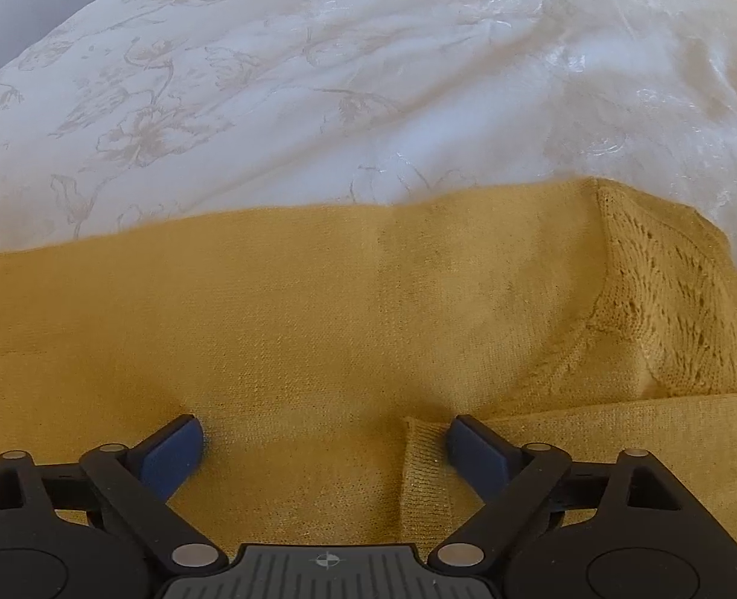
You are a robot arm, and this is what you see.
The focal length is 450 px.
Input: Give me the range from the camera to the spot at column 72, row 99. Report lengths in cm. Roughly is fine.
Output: 25
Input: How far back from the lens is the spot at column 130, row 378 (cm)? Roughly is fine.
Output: 14
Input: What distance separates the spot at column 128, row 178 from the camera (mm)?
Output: 201
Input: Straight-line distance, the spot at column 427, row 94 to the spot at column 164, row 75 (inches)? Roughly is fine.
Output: 7
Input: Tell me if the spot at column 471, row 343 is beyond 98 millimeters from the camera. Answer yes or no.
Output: Yes
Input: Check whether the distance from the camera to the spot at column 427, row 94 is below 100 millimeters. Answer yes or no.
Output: No
